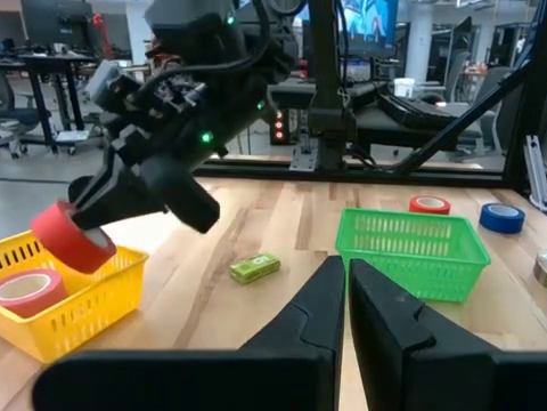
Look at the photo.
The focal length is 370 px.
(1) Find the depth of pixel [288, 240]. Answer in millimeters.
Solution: 503
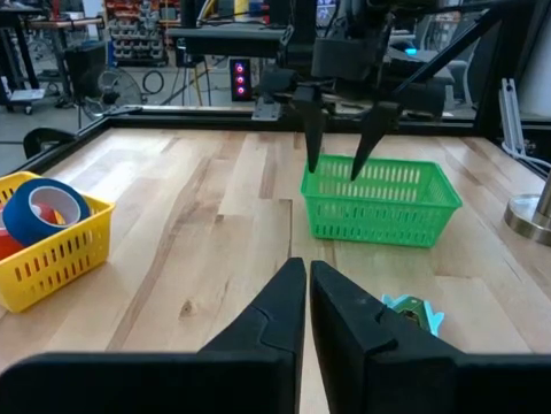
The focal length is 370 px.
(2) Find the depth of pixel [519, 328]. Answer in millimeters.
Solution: 284
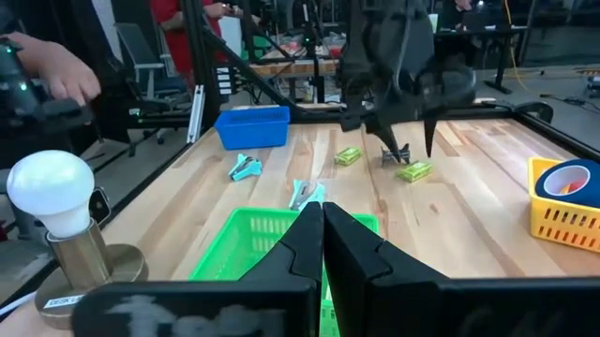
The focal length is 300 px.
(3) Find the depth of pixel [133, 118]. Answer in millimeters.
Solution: 838
